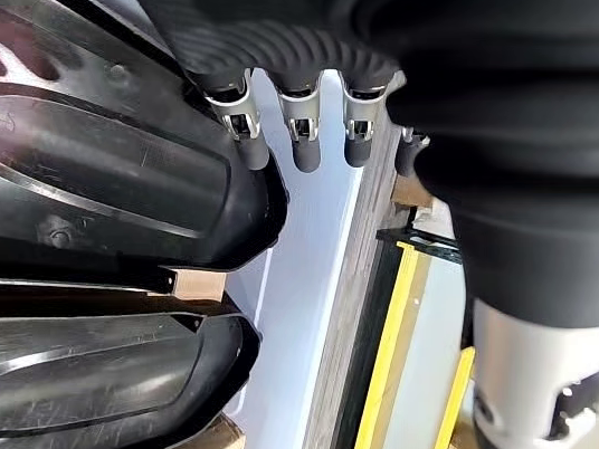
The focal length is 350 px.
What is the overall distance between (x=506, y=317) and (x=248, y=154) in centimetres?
13.2

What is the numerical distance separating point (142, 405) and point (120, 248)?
0.578ft

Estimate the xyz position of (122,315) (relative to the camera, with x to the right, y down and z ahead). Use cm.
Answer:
(-13.6, 7.1, 28.0)

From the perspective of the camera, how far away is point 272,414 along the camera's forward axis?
0.470 meters

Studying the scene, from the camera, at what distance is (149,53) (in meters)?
0.303

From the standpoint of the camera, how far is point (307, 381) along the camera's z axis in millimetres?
439

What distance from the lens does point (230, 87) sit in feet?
0.387

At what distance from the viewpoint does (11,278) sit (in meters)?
0.226

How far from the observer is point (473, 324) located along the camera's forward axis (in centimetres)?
6.6

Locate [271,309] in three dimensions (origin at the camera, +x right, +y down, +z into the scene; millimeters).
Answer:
(-37, 112, 457)

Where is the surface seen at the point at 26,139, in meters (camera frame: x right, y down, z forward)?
(-0.182, -0.057, 0.253)

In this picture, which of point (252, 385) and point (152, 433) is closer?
point (152, 433)

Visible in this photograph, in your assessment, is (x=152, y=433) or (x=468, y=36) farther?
(x=152, y=433)

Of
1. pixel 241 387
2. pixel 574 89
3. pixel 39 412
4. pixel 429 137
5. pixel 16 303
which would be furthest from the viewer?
pixel 241 387

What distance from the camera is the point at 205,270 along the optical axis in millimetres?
368

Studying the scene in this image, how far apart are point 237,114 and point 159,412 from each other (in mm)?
375

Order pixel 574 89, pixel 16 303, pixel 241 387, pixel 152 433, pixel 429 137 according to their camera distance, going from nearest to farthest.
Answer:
pixel 574 89 < pixel 429 137 < pixel 16 303 < pixel 152 433 < pixel 241 387

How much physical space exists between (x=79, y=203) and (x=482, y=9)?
30.7cm

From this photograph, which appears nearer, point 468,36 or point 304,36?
point 468,36

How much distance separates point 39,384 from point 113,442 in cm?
10.9

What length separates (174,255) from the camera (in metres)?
0.361

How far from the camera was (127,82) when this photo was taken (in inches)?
11.75

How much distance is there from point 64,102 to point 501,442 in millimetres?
318
